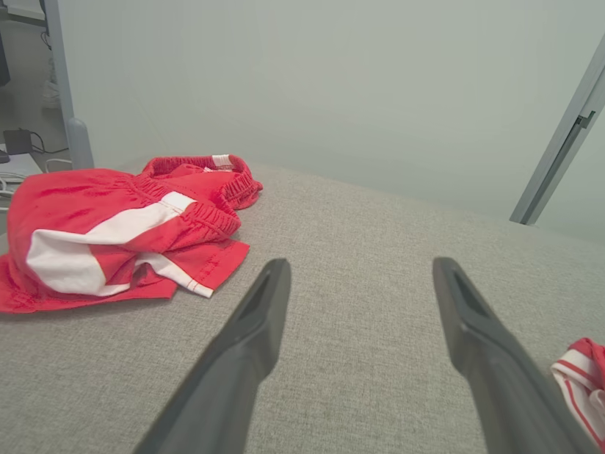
**Question:** Report the depth difference of the surface at (15, 54) with respect to the surface at (603, 275). Answer in metres. Format: JSON
**Answer:** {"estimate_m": 1.794}

**Question:** Tell me how far into the scene the surface at (370, 29) sits, measured from the camera. Answer in metres. Format: JSON
**Answer:** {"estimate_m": 0.624}

**Question:** Which one is more distant from the lens: the surface at (255, 172) or the surface at (363, 252)? Format: JSON
**Answer:** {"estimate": "surface at (255, 172)"}

**Question:** How far apart, point to point, are the surface at (370, 29) and the surface at (255, 172) in metres? Format: JSON
**Answer:** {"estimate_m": 0.362}

**Question:** Quick one: the surface at (352, 307) nearer the lens than the surface at (459, 402)? Format: JSON
**Answer:** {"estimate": false}

**Question:** For the log: distance between the surface at (459, 402) and the surface at (15, 54) in metres? Format: JSON
**Answer:** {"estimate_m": 2.703}

**Question:** The surface at (363, 252) to the surface at (352, 307), how far in metres? Format: JSON
**Answer:** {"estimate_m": 0.074}

